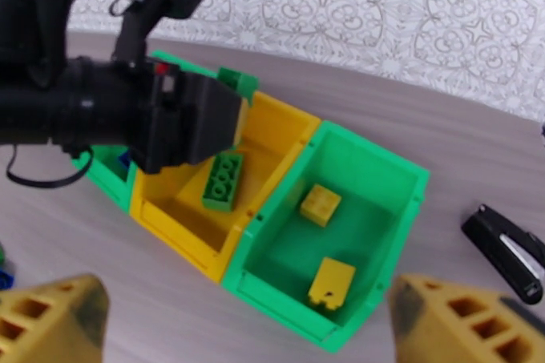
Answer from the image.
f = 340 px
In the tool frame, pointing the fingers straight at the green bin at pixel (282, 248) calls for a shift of 2.9 centimeters to the right and 16.4 centimeters down.
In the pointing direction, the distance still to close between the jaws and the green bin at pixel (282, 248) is 17.6 centimeters.
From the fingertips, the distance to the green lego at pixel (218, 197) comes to 25.6 centimeters.
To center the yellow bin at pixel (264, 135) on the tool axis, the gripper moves 1.3 centimeters to the right and 9.3 centimeters down.
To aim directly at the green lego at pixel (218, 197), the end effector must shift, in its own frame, down.
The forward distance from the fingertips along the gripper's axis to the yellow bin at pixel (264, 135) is 28.6 centimeters.
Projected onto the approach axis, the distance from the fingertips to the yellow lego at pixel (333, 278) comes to 12.4 centimeters.
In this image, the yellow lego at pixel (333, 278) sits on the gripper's right.
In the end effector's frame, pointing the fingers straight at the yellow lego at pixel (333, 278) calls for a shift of 7.1 centimeters to the right and 15.2 centimeters down.
